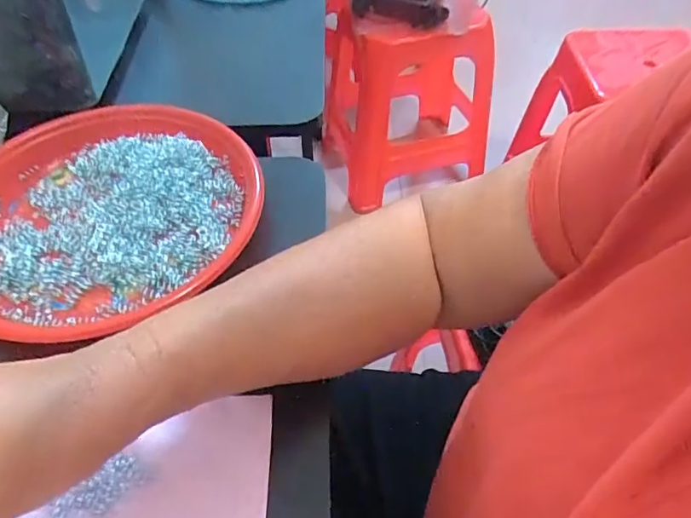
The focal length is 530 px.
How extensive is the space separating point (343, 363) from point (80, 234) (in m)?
0.228

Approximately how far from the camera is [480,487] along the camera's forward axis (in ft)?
0.900

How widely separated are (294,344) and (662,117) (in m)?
0.202

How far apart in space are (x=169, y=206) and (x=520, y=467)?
0.299 meters

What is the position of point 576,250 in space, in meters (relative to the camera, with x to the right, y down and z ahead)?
(0.114, -0.004, 0.261)

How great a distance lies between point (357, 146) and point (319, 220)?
1013 millimetres

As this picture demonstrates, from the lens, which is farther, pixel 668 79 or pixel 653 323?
pixel 668 79

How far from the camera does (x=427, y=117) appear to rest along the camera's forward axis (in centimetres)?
188.8

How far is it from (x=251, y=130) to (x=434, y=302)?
0.266m

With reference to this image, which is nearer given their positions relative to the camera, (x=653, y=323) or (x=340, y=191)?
(x=653, y=323)

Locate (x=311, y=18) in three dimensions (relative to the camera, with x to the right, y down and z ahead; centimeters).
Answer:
(-4.7, -33.0, 72.0)

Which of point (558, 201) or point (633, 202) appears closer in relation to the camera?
point (633, 202)

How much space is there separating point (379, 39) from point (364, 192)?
413mm

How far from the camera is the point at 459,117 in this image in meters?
1.704

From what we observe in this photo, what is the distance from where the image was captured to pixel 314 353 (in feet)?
0.971

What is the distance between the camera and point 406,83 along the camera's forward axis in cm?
160.3

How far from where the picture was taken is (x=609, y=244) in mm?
236

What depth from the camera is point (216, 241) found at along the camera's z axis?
0.391 m

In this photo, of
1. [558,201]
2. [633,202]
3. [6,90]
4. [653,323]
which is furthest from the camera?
[6,90]

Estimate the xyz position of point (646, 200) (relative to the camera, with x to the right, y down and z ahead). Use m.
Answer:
(0.124, -0.024, 0.219)

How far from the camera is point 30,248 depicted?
15.11 inches

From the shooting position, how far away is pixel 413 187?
158.6cm

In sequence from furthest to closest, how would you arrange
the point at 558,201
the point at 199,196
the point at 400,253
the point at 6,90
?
the point at 6,90 → the point at 199,196 → the point at 400,253 → the point at 558,201
